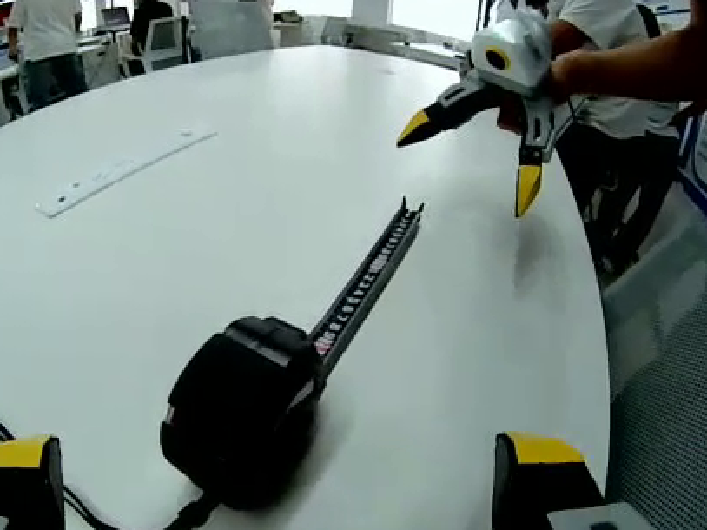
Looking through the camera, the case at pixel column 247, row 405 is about one hundred twenty-five millimetres away.
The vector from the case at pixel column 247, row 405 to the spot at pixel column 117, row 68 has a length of four thousand three hundred fifty-five millimetres.
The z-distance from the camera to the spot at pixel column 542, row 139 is three hundred twelve millimetres.
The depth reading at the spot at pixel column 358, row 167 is four hundred eighty-one millimetres.
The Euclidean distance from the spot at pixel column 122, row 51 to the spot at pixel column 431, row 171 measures four thousand one hundred seventeen millimetres.
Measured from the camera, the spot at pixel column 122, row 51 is two thousand nine hundred ten millimetres away.
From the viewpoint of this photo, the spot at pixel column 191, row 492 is one hundred fifty-four millimetres away.
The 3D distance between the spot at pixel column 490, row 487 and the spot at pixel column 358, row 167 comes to four hundred four millimetres.
